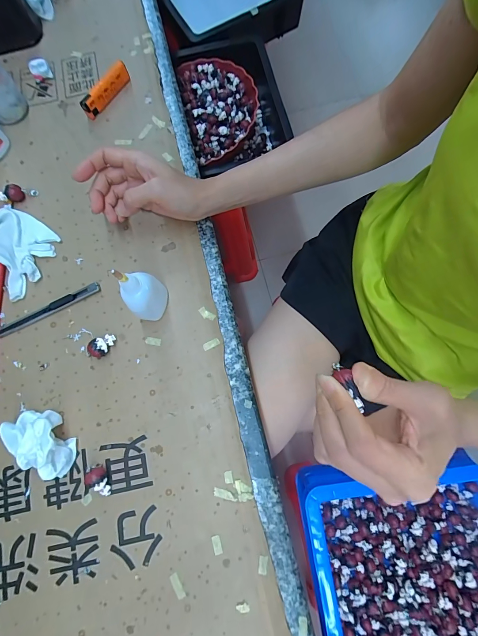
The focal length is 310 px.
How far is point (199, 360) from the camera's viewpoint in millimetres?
340

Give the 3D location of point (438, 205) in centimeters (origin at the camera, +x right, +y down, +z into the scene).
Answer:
(15.9, -9.0, 24.9)

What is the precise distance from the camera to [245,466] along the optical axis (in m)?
0.32

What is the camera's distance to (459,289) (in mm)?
268

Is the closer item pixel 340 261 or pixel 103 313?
pixel 103 313

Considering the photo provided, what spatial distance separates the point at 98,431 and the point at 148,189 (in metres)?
0.26

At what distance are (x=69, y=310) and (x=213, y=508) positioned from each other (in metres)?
0.26

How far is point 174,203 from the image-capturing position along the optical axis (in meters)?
0.33

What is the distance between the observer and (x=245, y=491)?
309mm

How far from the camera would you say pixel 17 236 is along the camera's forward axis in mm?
375

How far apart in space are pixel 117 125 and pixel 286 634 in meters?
0.59

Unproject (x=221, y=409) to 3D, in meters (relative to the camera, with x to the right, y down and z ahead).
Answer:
(-0.018, 0.096, 0.326)

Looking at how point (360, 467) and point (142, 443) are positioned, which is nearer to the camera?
point (360, 467)

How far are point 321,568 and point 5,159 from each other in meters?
0.67

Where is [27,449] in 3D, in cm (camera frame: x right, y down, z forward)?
(-20.4, 12.8, 30.3)

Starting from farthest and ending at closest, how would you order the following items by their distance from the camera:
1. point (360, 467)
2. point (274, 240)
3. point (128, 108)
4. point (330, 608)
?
point (274, 240)
point (128, 108)
point (330, 608)
point (360, 467)

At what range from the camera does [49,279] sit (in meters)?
0.37

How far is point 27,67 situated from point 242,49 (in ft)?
1.41

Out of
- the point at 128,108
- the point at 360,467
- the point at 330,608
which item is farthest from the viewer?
the point at 128,108

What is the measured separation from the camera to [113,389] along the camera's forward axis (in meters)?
0.34

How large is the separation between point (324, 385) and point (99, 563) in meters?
0.29

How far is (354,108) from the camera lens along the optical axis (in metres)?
0.34

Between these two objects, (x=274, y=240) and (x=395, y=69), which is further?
(x=395, y=69)
